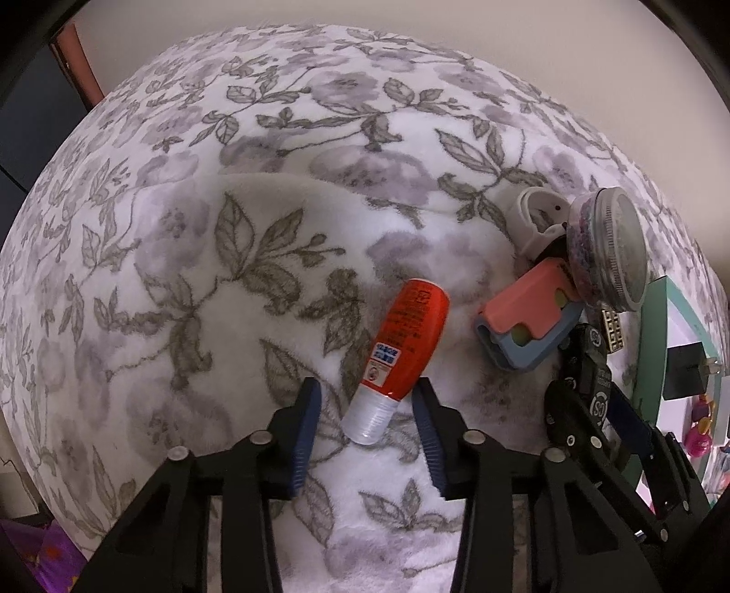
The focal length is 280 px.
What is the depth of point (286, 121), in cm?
17.2
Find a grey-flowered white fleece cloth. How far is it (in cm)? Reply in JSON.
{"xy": [219, 241], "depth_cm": 14.3}
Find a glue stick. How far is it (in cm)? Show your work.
Pixel: (409, 334)
Endpoints: (371, 351), (420, 375)
Apparent size = √((420 − 371)² + (375 − 351)²) = 55 px
Physical size ≈ 2.3 cm
Depth = focal length × physical size ÷ apparent size = 280 × 2.3 ÷ 55 = 11.7 cm
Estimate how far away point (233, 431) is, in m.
0.12
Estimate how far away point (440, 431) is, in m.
0.08
